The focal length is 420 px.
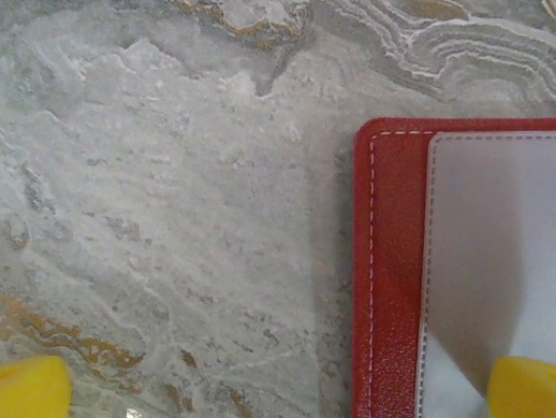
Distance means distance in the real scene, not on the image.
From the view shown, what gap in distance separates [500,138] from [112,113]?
3.40 inches

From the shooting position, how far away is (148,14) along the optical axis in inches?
3.63

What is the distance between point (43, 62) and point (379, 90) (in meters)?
0.07

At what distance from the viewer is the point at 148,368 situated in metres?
0.10

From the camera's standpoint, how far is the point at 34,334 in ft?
0.30

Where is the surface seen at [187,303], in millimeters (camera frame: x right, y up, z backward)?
(-21, -21, -95)

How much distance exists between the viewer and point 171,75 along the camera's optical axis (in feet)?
0.30

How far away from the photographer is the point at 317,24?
0.10 m

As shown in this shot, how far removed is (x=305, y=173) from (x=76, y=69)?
0.06m

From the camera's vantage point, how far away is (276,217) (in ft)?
0.31

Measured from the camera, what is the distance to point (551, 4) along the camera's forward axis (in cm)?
9.8

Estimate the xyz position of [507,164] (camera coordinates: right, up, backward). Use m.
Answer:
(0.051, 0.010, -0.095)

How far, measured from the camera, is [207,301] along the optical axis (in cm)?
9.5

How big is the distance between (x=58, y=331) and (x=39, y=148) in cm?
4.1

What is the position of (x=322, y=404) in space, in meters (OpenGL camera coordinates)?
(0.010, -0.046, -0.097)

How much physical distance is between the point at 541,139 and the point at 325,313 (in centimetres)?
6.3

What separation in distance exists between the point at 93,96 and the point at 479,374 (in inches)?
4.32

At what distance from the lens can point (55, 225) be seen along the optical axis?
92 mm
